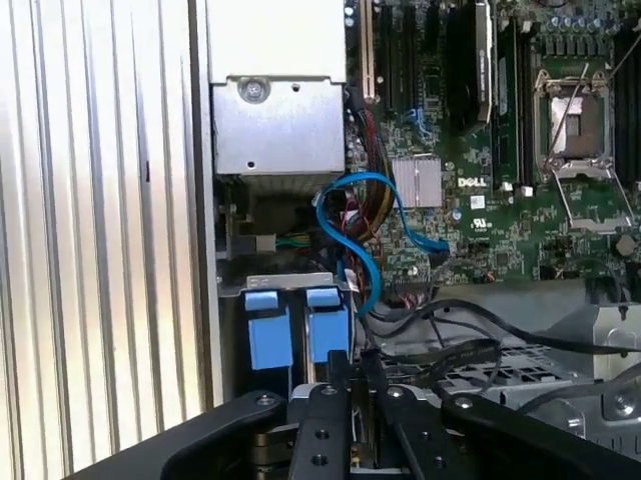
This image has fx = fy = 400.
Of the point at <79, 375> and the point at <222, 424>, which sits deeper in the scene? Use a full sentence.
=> From the camera's viewpoint, the farther of the point at <79, 375> and the point at <222, 424> is the point at <79, 375>.
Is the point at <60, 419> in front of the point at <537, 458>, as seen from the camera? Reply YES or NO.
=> NO.
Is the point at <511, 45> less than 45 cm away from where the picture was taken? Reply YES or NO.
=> YES.
